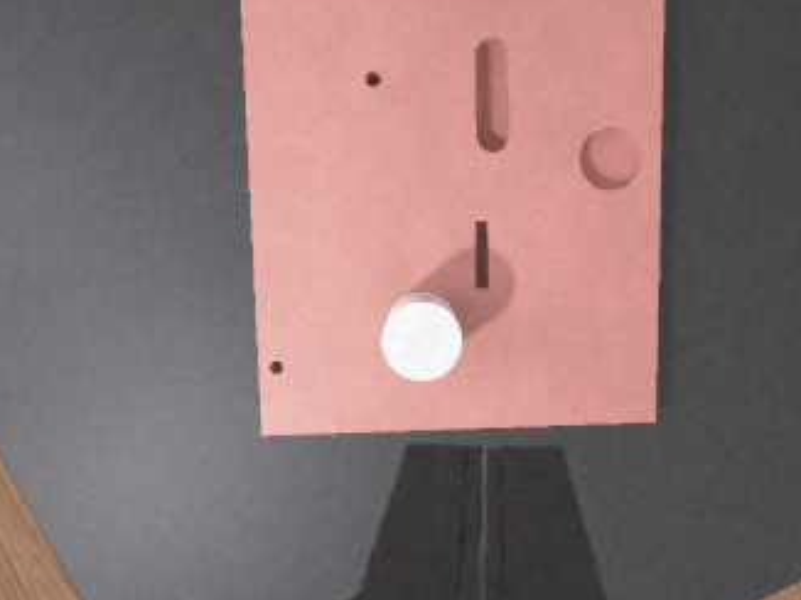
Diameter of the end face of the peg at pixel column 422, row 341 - 1.3 inches
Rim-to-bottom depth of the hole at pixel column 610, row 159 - 0.3 inches
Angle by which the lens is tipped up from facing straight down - 8 deg
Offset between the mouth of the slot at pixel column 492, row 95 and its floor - 0.4 inches
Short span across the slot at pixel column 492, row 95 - 0.6 inches
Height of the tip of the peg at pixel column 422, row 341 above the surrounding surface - 1.4 inches
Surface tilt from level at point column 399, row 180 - 0 deg
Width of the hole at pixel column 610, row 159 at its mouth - 1.1 inches
